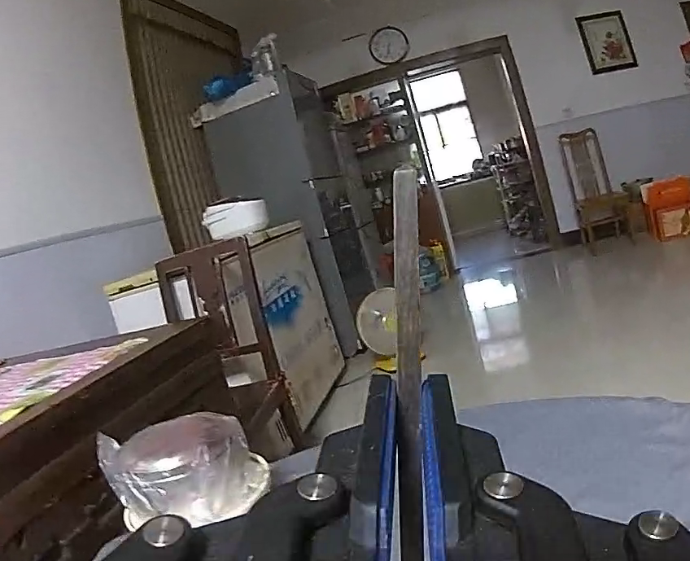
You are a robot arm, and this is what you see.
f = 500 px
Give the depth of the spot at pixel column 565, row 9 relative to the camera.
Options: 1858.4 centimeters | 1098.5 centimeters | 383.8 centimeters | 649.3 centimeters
383.8 centimeters
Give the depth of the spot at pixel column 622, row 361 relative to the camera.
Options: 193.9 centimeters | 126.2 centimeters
193.9 centimeters
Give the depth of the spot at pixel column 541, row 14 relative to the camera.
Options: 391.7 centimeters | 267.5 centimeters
391.7 centimeters
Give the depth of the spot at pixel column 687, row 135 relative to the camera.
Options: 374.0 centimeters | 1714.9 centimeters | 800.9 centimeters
374.0 centimeters
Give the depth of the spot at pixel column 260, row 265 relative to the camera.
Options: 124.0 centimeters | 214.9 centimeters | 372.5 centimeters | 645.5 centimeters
214.9 centimeters
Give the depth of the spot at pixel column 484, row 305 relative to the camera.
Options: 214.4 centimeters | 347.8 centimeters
347.8 centimeters
